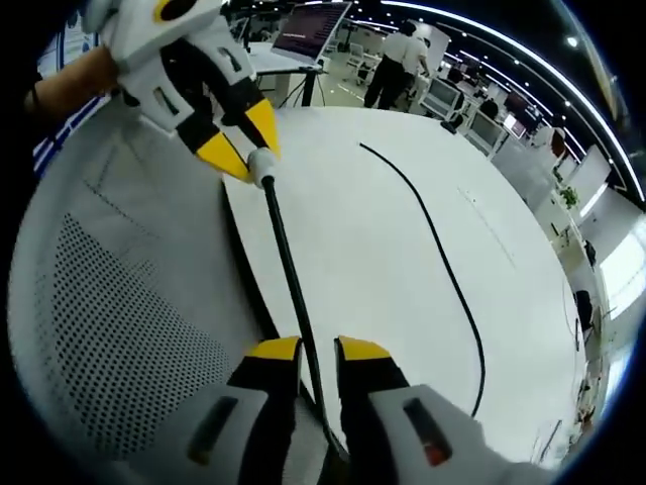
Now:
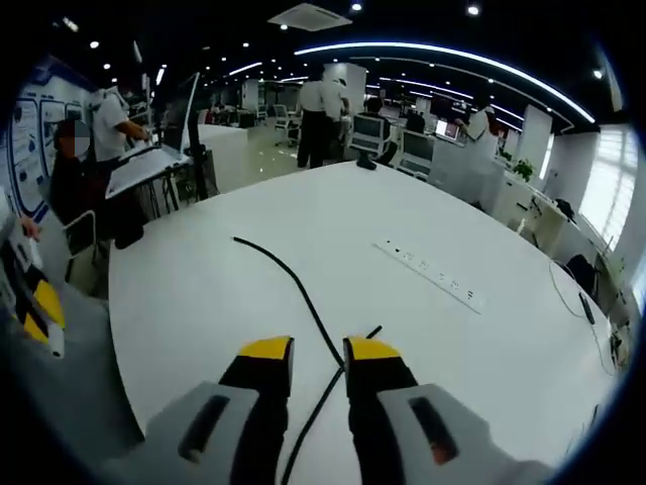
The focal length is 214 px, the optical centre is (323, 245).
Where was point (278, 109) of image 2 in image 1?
[353, 48]
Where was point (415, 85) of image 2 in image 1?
[493, 71]
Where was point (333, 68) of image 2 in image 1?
[418, 26]
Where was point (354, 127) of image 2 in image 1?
[430, 89]
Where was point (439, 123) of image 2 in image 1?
[509, 117]
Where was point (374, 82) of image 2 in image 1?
[454, 52]
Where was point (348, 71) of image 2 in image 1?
[432, 34]
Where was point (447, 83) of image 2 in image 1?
[526, 84]
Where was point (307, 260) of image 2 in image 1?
[416, 180]
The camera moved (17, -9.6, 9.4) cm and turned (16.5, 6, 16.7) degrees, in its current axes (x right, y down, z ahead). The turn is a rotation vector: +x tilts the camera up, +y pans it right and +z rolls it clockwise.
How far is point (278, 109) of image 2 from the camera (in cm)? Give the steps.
Match in image 1: (353, 48)
Lens distortion: too large to triangulate
Depth by eye ≈ 388.7 cm
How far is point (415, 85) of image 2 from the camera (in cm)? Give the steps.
Match in image 1: (493, 71)
Lens distortion: too large to triangulate
Depth by eye ≈ 411.3 cm
